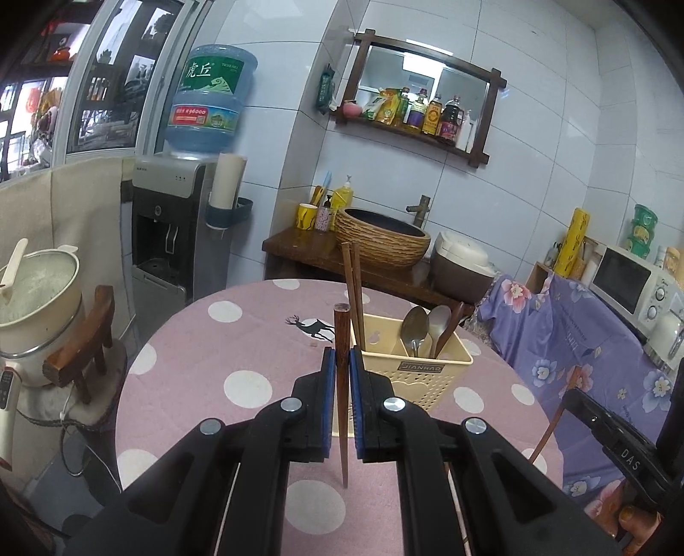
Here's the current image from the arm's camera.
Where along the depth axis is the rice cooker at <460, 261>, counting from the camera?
About 77.7cm

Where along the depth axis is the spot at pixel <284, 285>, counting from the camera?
About 62.5cm

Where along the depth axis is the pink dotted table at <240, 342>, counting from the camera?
About 41.1cm

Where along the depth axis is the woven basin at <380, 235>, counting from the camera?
About 84.2cm

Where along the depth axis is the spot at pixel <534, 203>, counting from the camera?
About 104.9cm

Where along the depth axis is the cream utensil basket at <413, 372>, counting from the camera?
About 25.2cm

